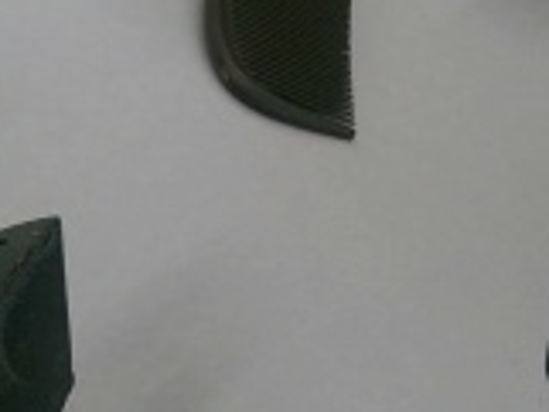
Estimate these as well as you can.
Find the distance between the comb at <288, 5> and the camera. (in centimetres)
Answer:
about 25 cm
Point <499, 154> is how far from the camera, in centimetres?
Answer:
about 26 cm
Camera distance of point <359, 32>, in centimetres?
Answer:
about 27 cm
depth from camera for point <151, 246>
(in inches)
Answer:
about 7 in
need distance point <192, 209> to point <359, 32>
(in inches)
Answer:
about 4 in
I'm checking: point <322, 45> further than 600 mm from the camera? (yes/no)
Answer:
no
